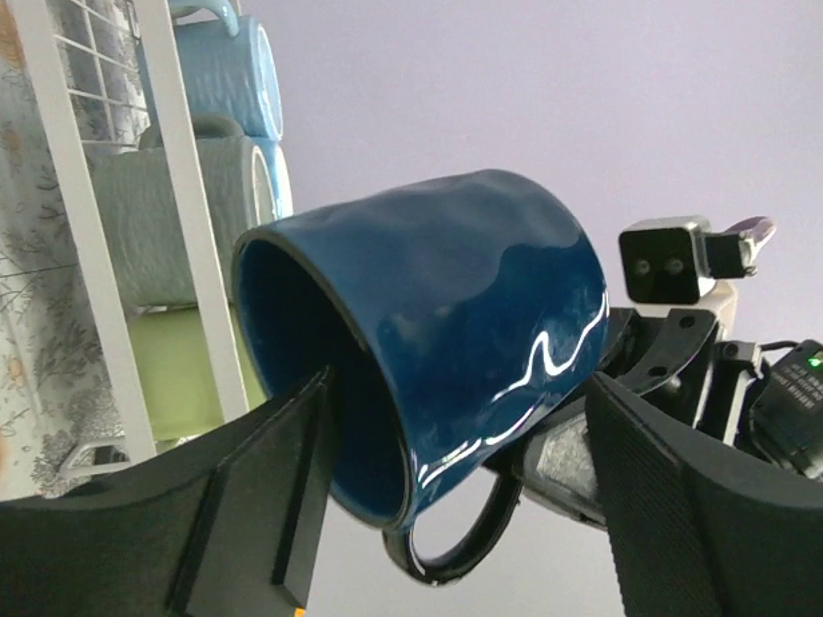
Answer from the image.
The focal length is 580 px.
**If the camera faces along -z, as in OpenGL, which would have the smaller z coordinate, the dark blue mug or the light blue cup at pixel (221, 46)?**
the light blue cup

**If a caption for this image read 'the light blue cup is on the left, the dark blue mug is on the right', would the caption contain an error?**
no

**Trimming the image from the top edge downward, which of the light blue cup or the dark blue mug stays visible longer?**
the dark blue mug

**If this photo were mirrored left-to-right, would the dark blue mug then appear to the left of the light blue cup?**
yes

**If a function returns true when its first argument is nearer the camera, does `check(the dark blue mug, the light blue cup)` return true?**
yes

